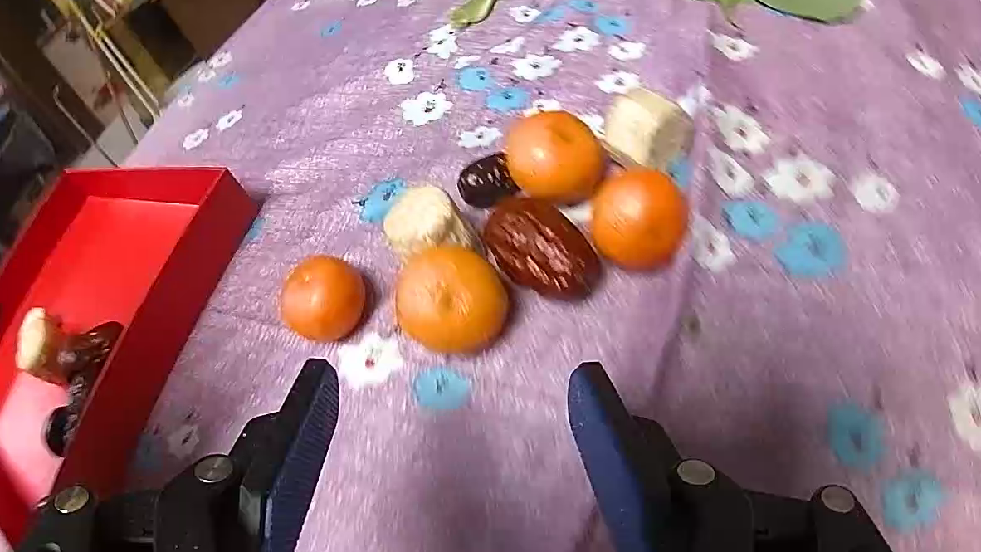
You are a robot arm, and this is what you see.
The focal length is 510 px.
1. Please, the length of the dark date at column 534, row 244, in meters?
around 0.043 m
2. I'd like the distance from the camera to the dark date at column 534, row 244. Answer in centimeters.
around 16.6 cm
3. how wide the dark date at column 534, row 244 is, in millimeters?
around 28 mm
